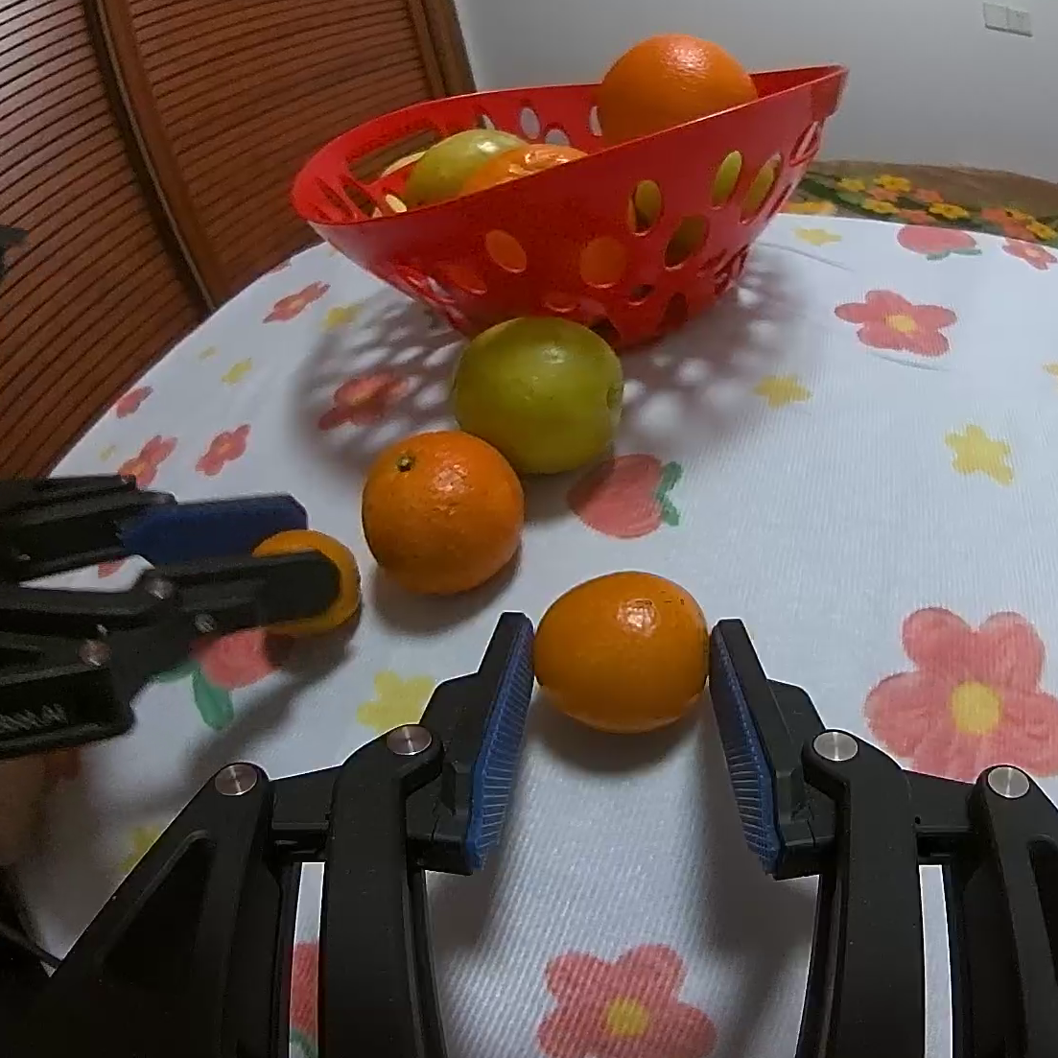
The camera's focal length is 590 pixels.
Quick check: width of the green fruit at (536,385), in millimeters? Just the number.

50

Let me check the distance from the red basket at (563,242) to the green fruit at (536,385). I need it in millimeters. Just the number.

43

